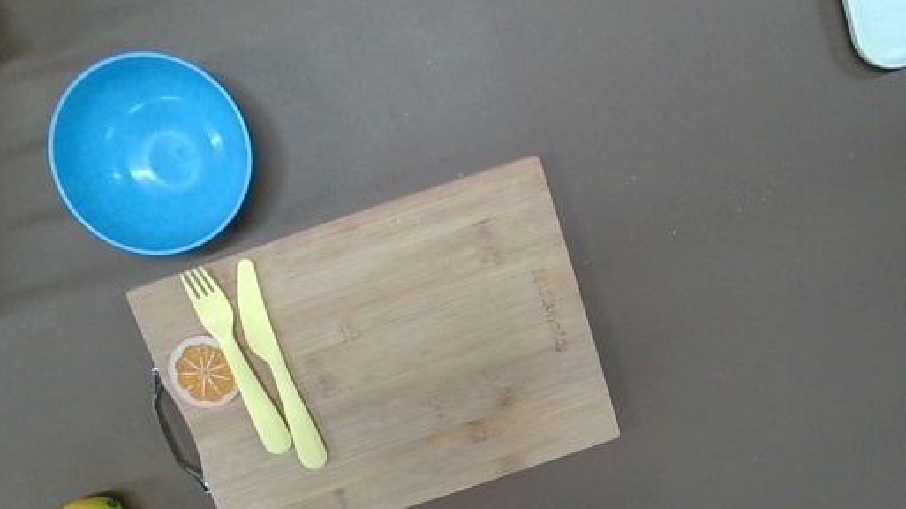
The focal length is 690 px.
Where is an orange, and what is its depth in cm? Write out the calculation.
Position in the image: (202, 380)
Endpoints: (183, 342), (216, 407)
Apparent span = √((216 − 183)² + (407 − 342)²) = 73 px
Physical span ≈ 5.6 cm
Depth = focal length × physical span ÷ apparent span = 690 × 5.6 ÷ 73 = 52.9 cm
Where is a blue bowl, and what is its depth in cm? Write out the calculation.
Position in the image: (147, 140)
Endpoints: (50, 153), (251, 153)
Apparent span = 251 − 50 = 201 px
Physical span ≈ 13.2 cm
Depth = focal length × physical span ÷ apparent span = 690 × 13.2 ÷ 201 = 45.3 cm
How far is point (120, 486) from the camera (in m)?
0.554
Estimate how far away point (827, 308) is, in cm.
56.1
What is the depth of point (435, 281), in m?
0.526
